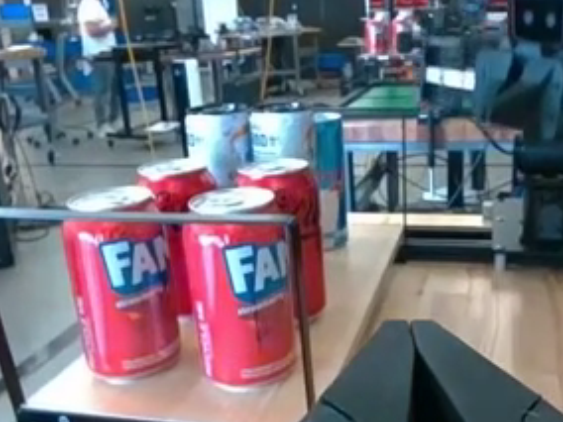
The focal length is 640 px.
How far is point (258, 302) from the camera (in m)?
0.403
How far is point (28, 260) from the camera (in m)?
3.501
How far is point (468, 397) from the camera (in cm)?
7.6
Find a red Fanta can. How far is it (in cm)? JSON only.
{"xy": [179, 181], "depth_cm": 49.3}
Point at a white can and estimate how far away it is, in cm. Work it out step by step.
Pixel: (219, 145)
Opposite edges: (187, 146), (248, 146)
Size in the image = 248 − 187 = 61 px
Real size ≈ 5.5 cm
Depth = focal length × real size ÷ size in the image = 640 × 5.5 ÷ 61 = 57.7 cm
